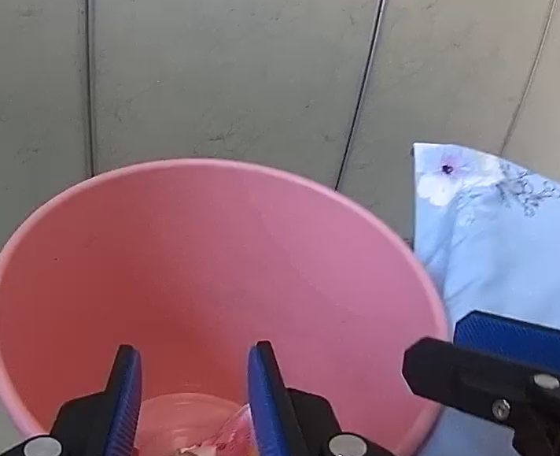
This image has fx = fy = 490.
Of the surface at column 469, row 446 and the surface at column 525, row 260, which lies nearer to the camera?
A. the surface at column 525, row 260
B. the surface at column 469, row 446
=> B
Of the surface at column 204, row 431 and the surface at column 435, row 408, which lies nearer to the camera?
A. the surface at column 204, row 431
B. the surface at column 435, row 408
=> B
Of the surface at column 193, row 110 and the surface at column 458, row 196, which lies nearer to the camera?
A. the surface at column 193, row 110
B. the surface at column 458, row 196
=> B
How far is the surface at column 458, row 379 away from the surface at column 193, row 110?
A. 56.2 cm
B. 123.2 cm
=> A
